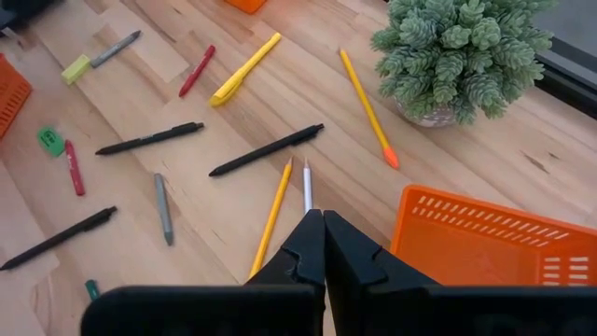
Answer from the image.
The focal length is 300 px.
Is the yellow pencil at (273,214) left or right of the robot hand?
left
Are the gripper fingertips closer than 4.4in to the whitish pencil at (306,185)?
No.
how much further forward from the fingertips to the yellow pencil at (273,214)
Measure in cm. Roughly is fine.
19
